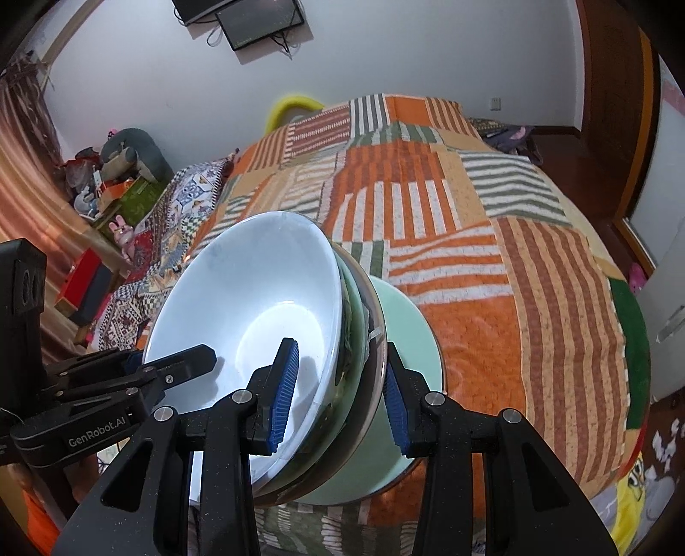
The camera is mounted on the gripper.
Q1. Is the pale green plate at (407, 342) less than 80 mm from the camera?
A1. No

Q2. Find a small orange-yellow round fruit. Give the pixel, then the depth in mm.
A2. Not in frame

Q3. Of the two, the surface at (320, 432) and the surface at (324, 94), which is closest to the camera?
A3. surface at (320, 432)

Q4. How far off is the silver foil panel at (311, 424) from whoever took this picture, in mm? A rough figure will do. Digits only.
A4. No silver foil panel visible

